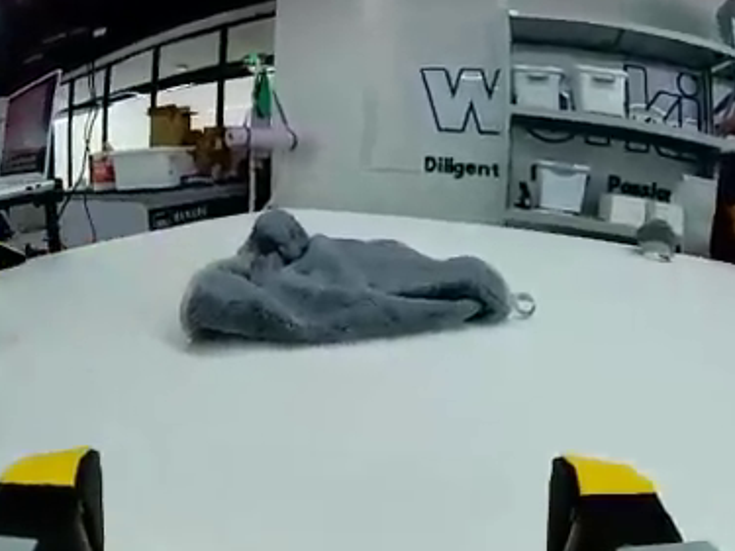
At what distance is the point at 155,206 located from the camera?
2108 mm

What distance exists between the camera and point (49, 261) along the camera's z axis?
21.99 inches

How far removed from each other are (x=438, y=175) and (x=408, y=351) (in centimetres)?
264.8

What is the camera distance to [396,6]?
2.661 m

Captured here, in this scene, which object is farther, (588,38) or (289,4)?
(289,4)

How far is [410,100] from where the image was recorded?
2.827 m

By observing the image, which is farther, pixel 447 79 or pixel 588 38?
pixel 447 79

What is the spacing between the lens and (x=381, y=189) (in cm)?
290.9

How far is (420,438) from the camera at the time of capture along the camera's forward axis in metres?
0.234

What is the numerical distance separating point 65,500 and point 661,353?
1.509ft

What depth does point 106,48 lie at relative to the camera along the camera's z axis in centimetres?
387.3

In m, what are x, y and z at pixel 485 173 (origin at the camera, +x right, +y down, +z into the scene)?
(0.853, -0.721, 2.816)

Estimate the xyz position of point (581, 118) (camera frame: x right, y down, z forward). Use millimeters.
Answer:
(1174, -827, 1900)

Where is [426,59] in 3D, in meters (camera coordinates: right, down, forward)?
(0.464, -1.580, 2.727)

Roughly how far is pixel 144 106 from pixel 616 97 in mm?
4727

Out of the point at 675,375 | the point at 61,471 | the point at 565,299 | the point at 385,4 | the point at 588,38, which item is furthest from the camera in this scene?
the point at 385,4

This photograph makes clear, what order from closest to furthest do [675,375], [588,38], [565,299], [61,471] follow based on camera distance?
[61,471] < [675,375] < [565,299] < [588,38]

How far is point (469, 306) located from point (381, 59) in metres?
2.791

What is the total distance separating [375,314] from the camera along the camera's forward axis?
1.229ft

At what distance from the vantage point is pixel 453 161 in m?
2.873

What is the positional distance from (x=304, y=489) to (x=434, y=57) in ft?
10.141

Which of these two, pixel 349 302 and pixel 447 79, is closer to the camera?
pixel 349 302

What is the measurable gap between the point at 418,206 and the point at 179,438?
278.9cm
